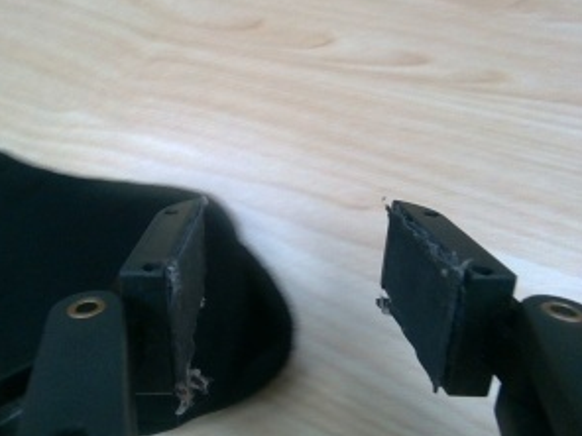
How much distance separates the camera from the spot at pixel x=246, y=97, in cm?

About 21.2 cm.

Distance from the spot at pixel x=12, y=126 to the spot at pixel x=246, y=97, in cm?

About 12.0 cm.

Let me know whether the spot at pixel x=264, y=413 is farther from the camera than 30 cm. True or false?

False.

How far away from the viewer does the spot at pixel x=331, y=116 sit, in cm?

About 20.4 cm.

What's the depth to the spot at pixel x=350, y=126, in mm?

About 201 mm.

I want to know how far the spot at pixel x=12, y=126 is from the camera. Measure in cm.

About 20.5 cm.

